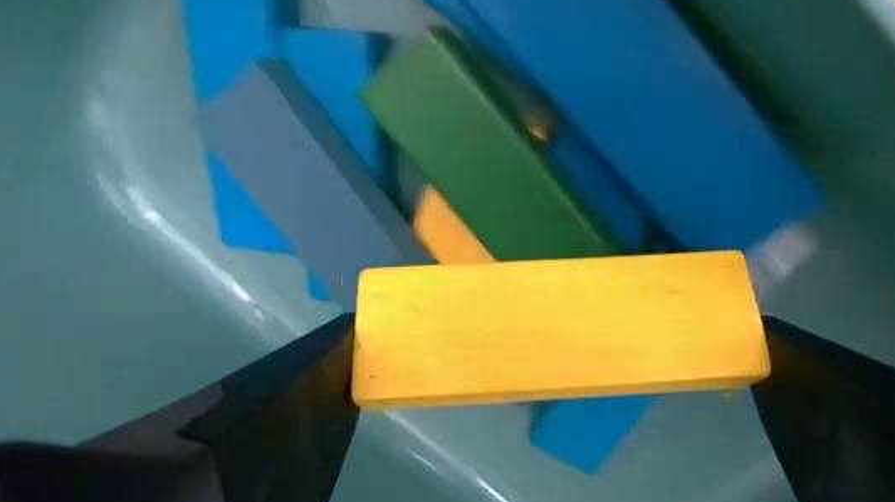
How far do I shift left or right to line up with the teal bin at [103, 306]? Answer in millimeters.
Left: 126 mm
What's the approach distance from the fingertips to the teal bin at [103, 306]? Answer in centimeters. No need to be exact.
Approx. 4 cm
